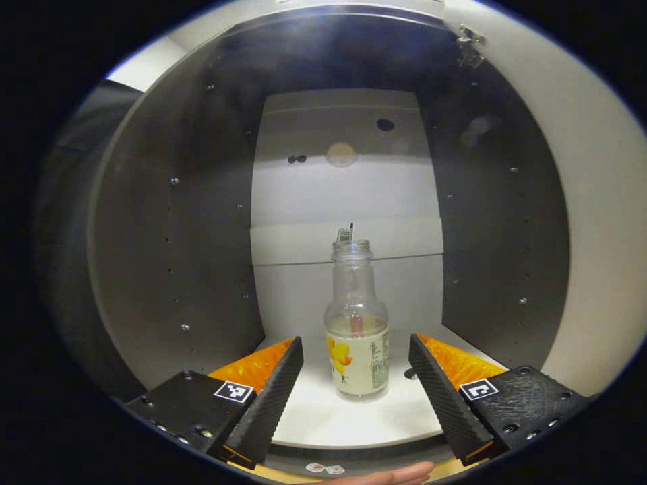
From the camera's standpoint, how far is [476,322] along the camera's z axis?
0.268 meters

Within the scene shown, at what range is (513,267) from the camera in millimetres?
194

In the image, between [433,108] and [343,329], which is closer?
[343,329]

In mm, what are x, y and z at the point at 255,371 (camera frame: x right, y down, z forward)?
(-41, 77, 93)

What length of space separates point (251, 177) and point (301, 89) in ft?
0.948

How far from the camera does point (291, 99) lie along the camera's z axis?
41.0cm

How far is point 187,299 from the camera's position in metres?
0.199

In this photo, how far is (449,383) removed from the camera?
66 mm

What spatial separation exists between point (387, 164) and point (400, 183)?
5.2 cm

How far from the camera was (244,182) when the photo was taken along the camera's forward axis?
14.64 inches

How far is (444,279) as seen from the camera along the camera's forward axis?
0.378m

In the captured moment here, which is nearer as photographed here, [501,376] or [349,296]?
[501,376]

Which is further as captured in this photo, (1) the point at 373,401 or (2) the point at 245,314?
(2) the point at 245,314

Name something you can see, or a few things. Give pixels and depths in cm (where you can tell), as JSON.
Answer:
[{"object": "white back panel", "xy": [342, 195], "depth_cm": 39.8}, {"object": "clear glass bottle", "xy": [356, 324]}, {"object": "white cabinet floor", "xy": [335, 417]}]

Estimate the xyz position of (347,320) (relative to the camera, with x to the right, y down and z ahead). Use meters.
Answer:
(0.020, 0.080, 0.182)

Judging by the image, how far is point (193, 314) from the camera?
20.4 cm

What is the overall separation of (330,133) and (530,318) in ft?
1.666

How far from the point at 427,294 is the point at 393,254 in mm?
121
